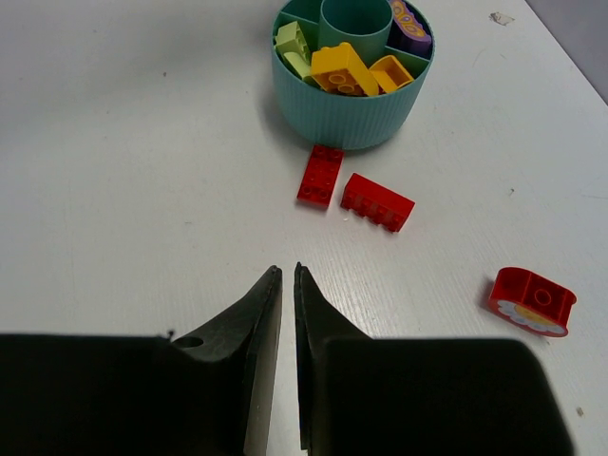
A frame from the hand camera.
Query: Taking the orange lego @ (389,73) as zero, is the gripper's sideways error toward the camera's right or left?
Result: left
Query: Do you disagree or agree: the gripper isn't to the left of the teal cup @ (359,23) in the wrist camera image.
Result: disagree
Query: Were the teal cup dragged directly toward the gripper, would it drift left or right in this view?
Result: left
